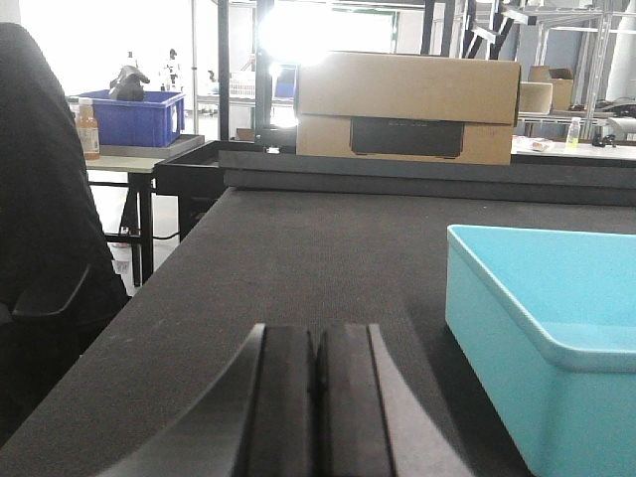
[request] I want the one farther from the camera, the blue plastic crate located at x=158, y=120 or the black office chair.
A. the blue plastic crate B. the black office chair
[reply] A
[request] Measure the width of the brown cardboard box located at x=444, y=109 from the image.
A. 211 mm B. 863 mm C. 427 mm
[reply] A
